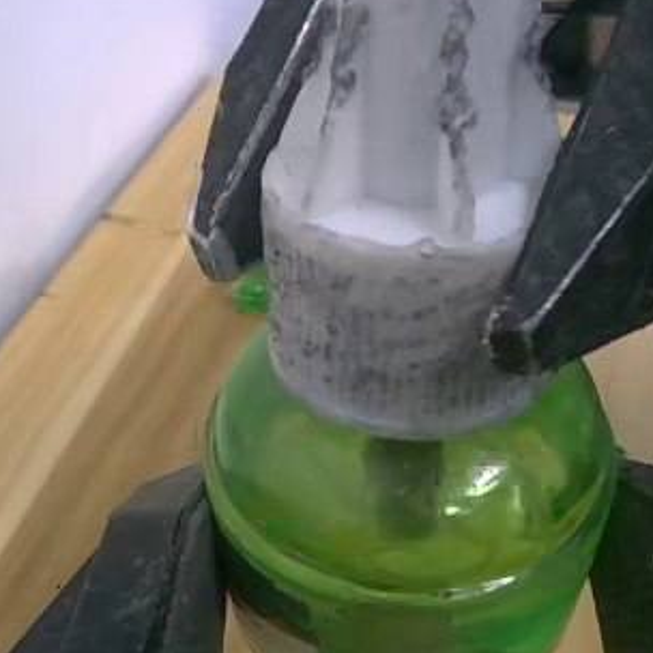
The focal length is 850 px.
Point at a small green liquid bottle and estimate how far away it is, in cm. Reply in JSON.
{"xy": [404, 576], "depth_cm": 7.1}
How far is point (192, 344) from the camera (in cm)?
37.1
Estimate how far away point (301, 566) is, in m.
0.074
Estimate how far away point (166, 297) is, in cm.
39.6
